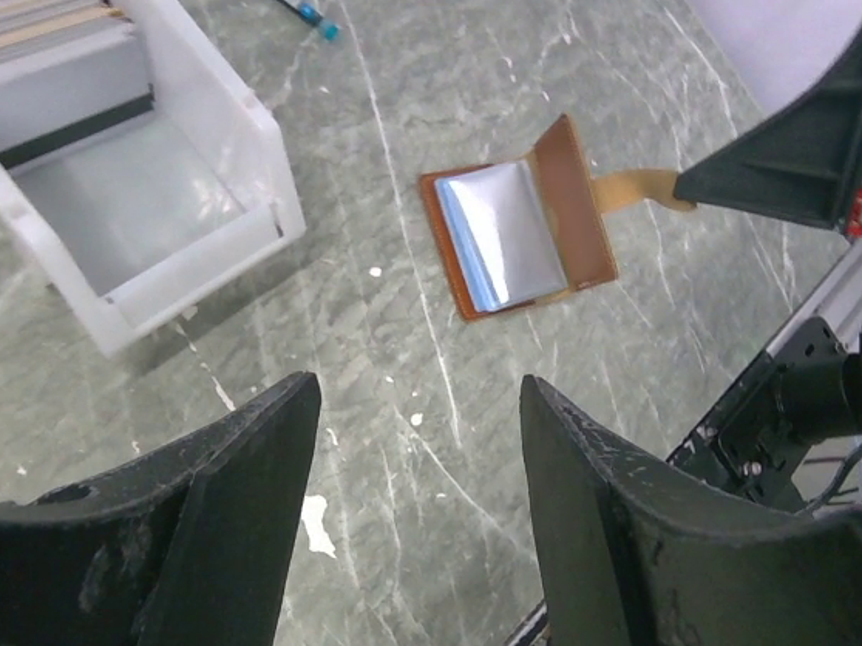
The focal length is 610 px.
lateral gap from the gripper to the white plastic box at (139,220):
16.8 cm left
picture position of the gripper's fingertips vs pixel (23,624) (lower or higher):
higher
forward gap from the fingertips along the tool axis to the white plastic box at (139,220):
16.7 cm
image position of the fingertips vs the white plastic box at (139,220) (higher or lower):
lower
